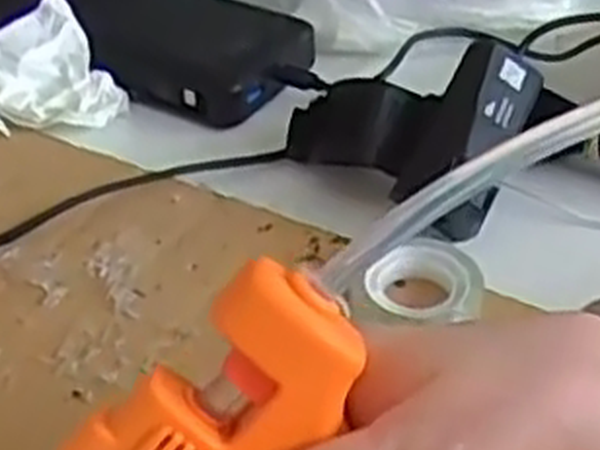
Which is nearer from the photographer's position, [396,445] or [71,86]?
[396,445]

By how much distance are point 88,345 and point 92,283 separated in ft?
0.110

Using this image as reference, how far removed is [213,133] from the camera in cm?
49.5

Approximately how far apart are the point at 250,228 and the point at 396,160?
0.064 m

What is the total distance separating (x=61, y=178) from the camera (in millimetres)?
469

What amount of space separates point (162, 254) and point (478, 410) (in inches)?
7.91

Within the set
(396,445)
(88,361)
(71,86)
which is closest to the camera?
(396,445)

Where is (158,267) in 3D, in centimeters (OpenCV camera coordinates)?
(-5.2, 1.6, 41.4)

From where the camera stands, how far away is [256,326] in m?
0.250

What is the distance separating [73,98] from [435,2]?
0.573 feet

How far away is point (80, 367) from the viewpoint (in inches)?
14.79

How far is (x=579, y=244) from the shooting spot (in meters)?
0.441

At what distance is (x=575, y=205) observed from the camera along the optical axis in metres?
0.429

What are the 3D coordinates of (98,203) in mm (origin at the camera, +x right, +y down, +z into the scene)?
(-79, -9, 445)

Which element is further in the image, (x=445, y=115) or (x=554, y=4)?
(x=554, y=4)

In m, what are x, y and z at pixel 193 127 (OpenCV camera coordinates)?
(-0.047, -0.044, 0.501)

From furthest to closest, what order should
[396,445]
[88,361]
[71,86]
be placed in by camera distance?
[71,86] > [88,361] > [396,445]

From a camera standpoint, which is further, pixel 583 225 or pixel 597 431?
pixel 583 225

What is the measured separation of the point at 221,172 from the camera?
46.8cm

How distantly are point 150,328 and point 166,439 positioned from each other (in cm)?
13.5

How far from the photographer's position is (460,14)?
1.749ft

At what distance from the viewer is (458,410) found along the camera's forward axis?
0.244 metres

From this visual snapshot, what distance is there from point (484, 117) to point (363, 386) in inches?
6.91
